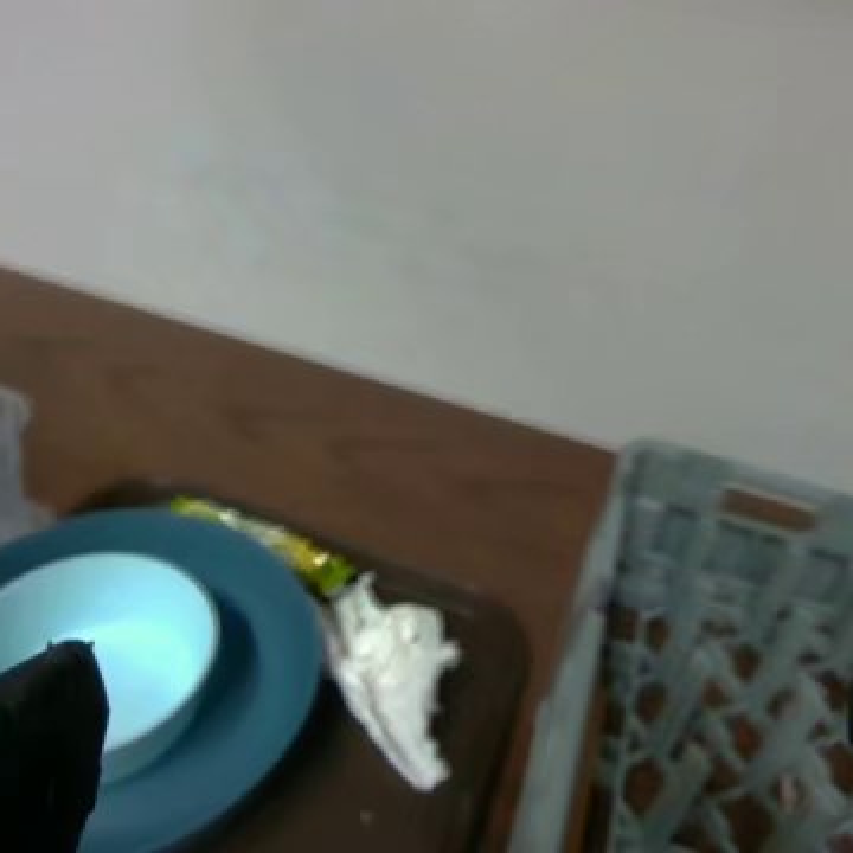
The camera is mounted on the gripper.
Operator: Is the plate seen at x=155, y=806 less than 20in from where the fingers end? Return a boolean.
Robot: True
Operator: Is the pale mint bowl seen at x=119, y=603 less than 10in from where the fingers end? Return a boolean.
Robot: False
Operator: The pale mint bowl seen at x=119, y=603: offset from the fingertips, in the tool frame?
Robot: Left: 7.5in; down: 7.6in; forward: 10.5in
